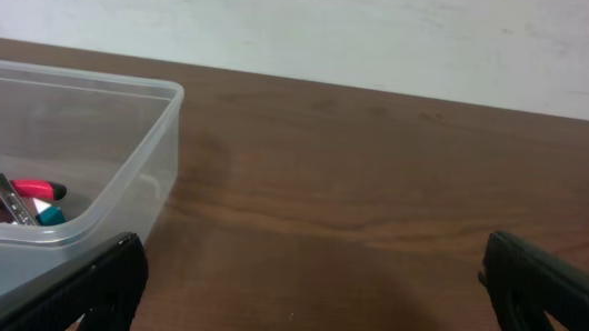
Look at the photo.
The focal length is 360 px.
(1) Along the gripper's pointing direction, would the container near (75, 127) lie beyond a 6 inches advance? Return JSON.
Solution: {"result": true}
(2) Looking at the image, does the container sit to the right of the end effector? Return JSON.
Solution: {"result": false}
